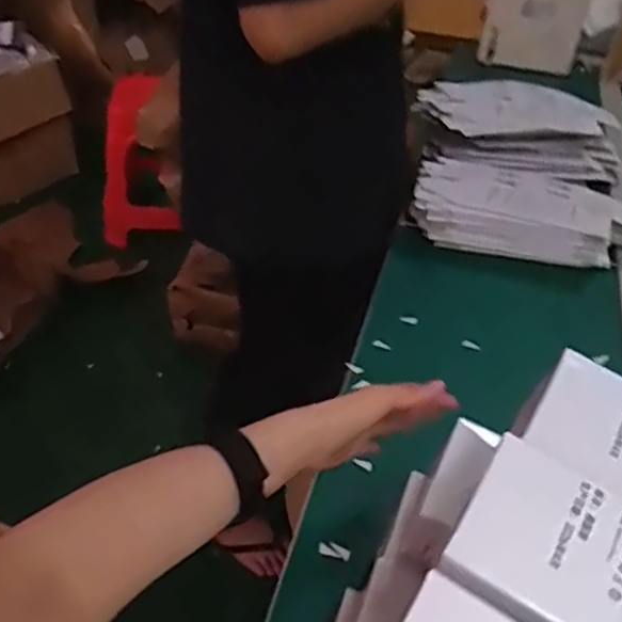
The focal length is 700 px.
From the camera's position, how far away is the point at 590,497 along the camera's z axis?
317 mm

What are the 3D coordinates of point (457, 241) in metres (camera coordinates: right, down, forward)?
(0.191, -0.091, 0.929)

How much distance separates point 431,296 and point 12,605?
2.192 feet

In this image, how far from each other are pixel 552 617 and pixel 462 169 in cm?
80.9

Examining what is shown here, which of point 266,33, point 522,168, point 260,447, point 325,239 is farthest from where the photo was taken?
point 325,239

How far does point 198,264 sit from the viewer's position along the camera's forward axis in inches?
61.54

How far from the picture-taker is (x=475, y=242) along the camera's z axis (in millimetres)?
924

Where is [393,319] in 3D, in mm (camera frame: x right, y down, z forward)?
(98, 10, 841)

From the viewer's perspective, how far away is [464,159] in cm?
102.4

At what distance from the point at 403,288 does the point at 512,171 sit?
0.281 meters

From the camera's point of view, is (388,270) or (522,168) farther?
(522,168)

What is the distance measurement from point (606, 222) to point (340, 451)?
0.563 meters

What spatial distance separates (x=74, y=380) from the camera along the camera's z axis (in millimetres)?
1710

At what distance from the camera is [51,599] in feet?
1.044

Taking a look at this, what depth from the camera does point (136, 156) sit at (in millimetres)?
2006

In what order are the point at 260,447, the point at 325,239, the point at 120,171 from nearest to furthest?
the point at 260,447
the point at 325,239
the point at 120,171

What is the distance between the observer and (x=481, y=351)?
0.836m

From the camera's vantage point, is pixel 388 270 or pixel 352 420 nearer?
pixel 352 420

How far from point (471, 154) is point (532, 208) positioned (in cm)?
15.9

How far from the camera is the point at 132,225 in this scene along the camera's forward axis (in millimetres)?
2121

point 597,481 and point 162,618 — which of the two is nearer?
point 597,481

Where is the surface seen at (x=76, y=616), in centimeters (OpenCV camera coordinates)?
(-11.4, 14.8, 33.0)

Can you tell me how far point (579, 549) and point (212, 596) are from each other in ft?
3.008
